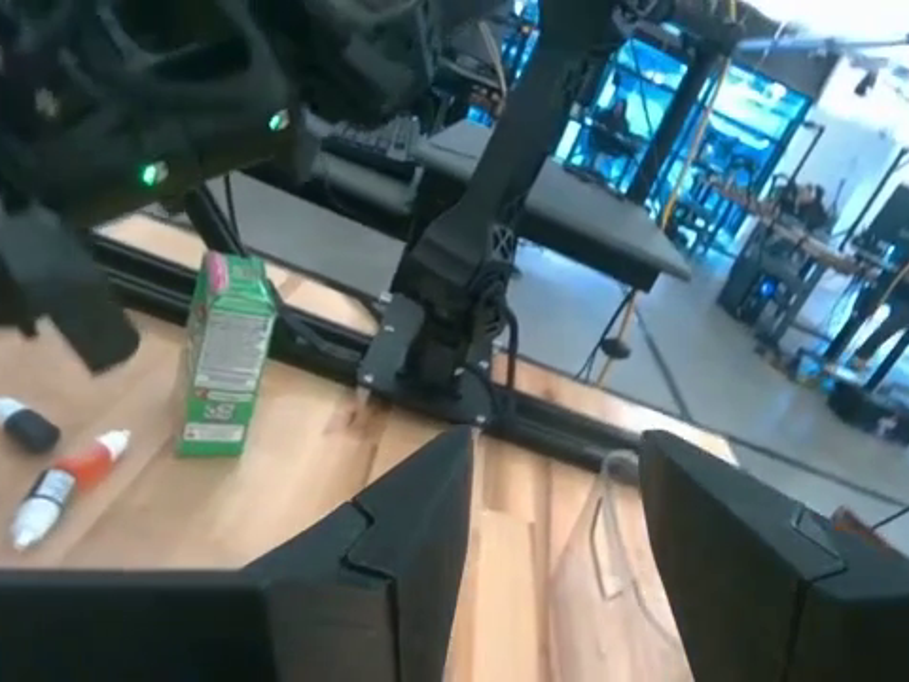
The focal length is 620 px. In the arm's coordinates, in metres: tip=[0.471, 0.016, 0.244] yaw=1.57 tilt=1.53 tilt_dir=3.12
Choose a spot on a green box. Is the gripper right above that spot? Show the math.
Green box: at (224, 360)
Where the gripper would land: below the image
Error right in the image ≈ -0.136 m
Error up in the image ≈ 0.255 m
Image right, in the arm's axes = (cos(yaw), sin(yaw)) = (cos(1.57), sin(1.57)) = (0.001, 1.000)
Image up, in the arm's axes = (-sin(yaw), cos(yaw)) = (-1.000, 0.001)
Move = error right · image right + error up · image up = -0.136 · (0.001, 1.000) + 0.255 · (-1.000, 0.001) = (-0.255, -0.136) m
New position = tip + move = (0.471, 0.016) + (-0.255, -0.136) = (0.216, -0.120) m
Distance to move = √((-0.255)² + (-0.136)²) = 0.289 m
Lined up (within 0.02 m)? 0.289 ≥ 0.02, so no
